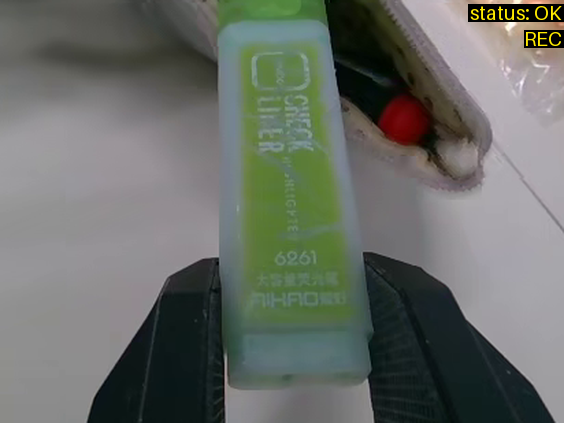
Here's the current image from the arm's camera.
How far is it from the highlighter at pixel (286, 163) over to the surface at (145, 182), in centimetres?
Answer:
10.0
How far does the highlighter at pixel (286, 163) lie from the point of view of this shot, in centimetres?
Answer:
9.5
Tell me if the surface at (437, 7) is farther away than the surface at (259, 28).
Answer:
yes
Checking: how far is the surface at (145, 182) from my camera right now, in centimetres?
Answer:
18.3
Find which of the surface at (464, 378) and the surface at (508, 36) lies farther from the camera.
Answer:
surface at (508, 36)
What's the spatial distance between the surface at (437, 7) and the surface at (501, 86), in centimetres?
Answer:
6.8
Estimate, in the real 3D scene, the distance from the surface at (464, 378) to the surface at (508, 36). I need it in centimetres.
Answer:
33.7
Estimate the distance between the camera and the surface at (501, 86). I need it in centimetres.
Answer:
33.7
